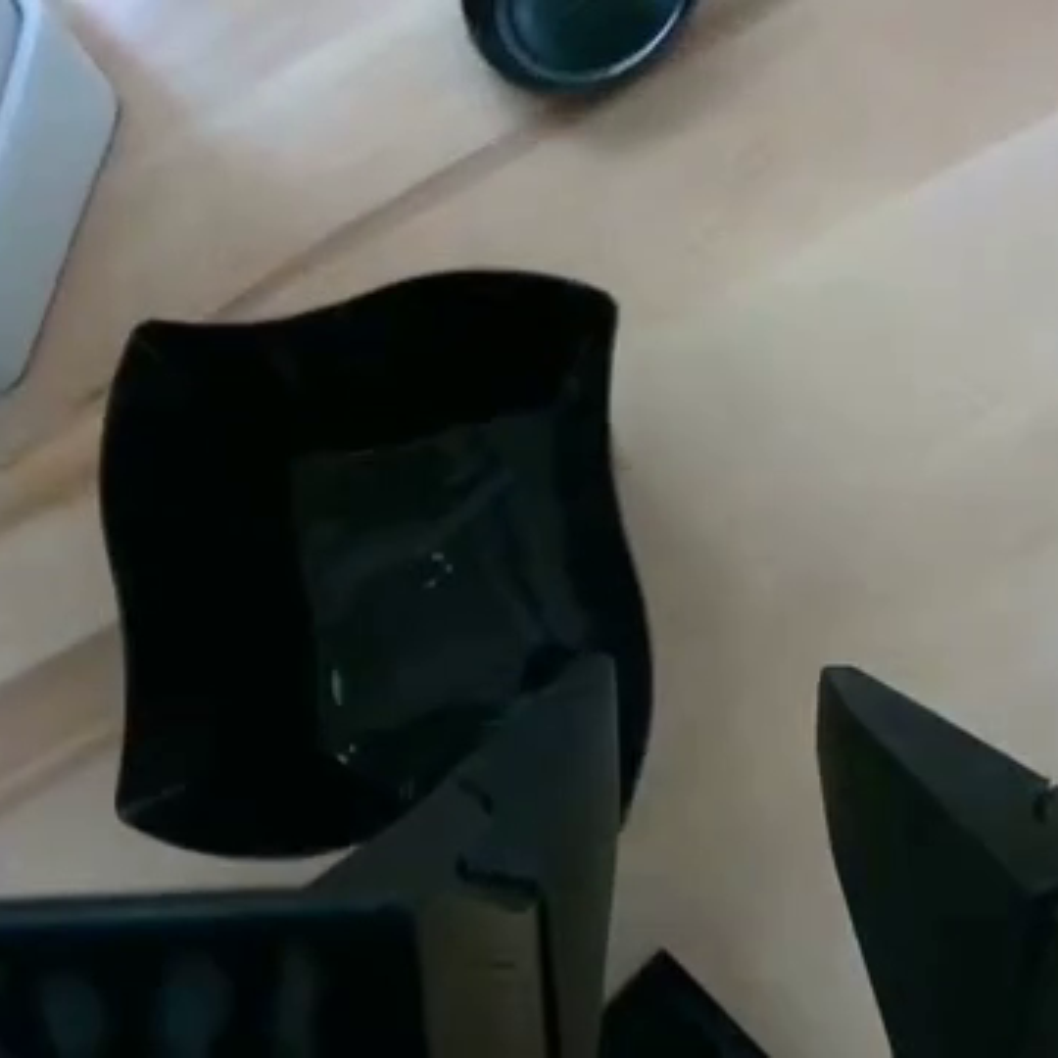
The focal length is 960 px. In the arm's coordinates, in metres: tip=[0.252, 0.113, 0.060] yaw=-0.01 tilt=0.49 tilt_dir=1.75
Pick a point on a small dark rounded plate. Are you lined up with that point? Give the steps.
Small dark rounded plate: pixel (562, 45)
Going straight down, the gripper lands at: (733, 687)
Offset right in the image ≈ -0.029 m
Offset up in the image ≈ 0.120 m
Image right, in the arm's axes = (cos(yaw), sin(yaw)) = (cos(-0.01), sin(-0.01)) = (1.000, -0.010)
Image up, in the arm's axes = (-sin(yaw), cos(yaw)) = (0.010, 1.000)
Move = offset right · image right + offset up · image up = -0.029 · (1.000, -0.010) + 0.120 · (0.010, 1.000) = (-0.028, 0.120) m
Target = tip + move = (0.252, 0.113) + (-0.028, 0.120) = (0.224, 0.233) m
Distance to move = √((-0.028)² + 0.120²) = 0.123 m
Lined up (within 0.02 m)? 0.123 ≥ 0.02, so no
